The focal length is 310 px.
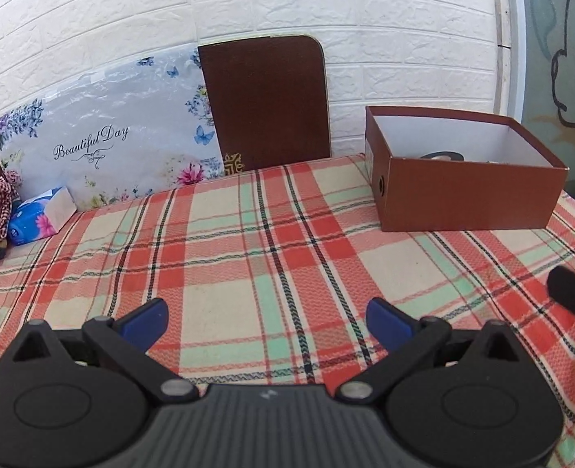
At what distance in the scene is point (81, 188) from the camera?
500 millimetres

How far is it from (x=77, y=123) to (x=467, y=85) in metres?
0.84

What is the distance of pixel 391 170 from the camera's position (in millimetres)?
319

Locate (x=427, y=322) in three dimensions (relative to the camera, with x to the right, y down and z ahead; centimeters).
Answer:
(4.9, 3.1, 9.5)

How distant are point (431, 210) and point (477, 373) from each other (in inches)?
12.72

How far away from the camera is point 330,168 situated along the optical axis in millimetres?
514

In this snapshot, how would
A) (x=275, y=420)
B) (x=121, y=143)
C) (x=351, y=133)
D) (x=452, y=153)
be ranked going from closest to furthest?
1. (x=275, y=420)
2. (x=452, y=153)
3. (x=121, y=143)
4. (x=351, y=133)

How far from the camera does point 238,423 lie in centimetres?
5.0

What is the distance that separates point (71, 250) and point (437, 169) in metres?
0.53

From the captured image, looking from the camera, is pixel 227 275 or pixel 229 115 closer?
pixel 227 275

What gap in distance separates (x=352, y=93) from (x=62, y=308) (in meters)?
0.61

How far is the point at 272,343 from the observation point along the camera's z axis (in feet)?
0.86

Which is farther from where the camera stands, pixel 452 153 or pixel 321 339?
pixel 452 153

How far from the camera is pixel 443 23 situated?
47.7cm

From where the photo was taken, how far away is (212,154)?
0.53m

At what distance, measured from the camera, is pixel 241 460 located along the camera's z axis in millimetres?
41

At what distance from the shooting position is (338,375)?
0.23 meters

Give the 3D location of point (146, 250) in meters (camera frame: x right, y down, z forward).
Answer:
(-0.195, 0.023, 0.388)

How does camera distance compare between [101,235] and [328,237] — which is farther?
[101,235]

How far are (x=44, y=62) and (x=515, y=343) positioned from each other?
2.296 feet

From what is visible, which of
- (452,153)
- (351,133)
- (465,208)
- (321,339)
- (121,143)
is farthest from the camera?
(351,133)

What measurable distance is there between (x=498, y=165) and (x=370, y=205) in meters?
0.19

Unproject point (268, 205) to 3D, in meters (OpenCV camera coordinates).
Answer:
(-0.028, -0.042, 0.448)
